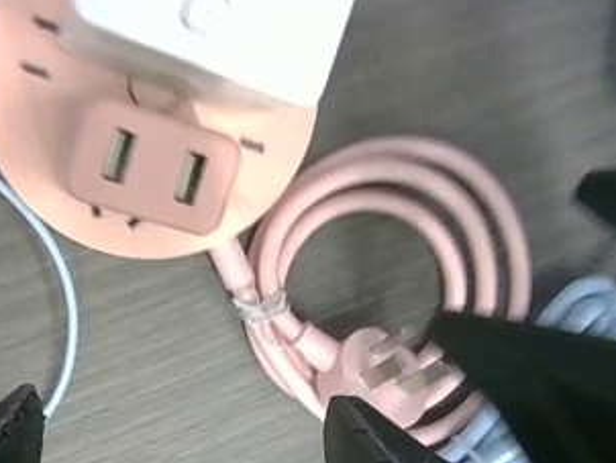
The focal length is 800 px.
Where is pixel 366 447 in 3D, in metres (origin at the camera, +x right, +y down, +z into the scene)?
(0.008, 0.031, 0.116)

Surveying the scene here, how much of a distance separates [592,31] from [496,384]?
0.16 m

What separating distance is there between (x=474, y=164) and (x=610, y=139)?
0.200 feet

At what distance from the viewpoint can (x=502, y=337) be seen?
20.1 cm

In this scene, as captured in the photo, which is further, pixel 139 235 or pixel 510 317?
pixel 510 317

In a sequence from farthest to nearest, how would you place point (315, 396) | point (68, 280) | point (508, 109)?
point (508, 109), point (315, 396), point (68, 280)

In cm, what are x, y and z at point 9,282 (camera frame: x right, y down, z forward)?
(-9.7, 1.6, 25.1)

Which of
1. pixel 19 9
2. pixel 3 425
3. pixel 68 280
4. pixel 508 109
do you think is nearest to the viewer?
pixel 3 425

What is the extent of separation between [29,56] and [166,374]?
0.379 ft

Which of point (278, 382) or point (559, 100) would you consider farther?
point (559, 100)

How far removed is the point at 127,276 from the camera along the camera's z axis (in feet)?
0.87

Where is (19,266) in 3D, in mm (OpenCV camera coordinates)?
(-94, 11, 252)

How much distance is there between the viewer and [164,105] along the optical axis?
0.23 m

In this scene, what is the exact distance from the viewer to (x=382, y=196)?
28.5cm

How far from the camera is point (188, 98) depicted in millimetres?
227

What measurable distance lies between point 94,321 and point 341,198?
0.307 feet

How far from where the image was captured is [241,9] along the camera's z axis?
17.8cm

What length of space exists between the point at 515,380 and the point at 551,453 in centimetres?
2.1

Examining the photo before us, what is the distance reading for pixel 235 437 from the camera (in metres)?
0.28

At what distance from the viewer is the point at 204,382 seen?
279mm

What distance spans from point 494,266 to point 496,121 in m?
0.05

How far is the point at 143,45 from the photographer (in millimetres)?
174

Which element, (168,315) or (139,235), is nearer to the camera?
(139,235)
